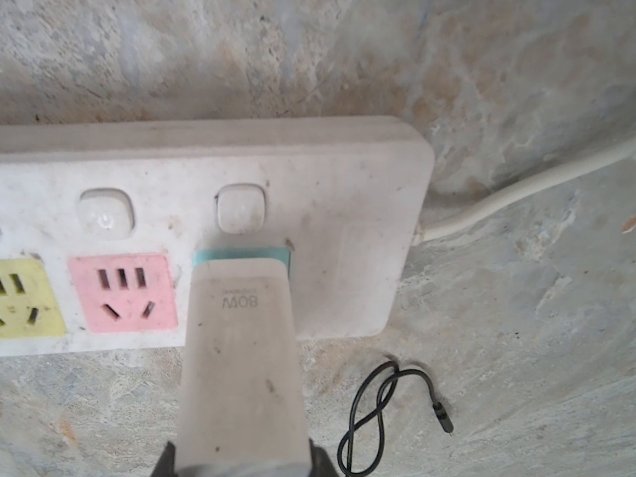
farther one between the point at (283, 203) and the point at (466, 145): The point at (466, 145)
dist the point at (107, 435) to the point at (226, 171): 0.199 meters
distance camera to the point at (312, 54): 0.128 meters
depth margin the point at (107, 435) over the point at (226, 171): 0.101 meters
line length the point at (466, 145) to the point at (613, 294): 0.136 meters
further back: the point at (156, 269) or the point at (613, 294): The point at (613, 294)
